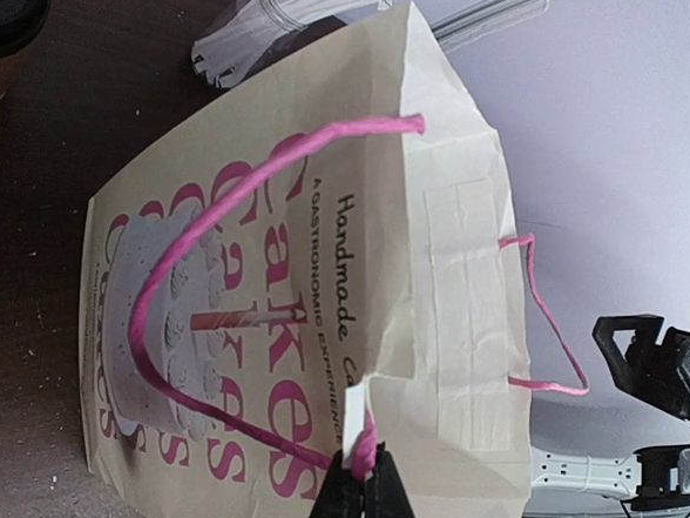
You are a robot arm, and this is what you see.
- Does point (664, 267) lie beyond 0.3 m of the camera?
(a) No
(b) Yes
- b
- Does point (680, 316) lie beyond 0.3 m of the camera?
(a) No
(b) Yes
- b
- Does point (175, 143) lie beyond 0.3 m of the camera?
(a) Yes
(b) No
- b
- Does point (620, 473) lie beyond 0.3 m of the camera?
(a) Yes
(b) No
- a
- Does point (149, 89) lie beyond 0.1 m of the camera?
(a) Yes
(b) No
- a
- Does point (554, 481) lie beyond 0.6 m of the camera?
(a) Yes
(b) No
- b
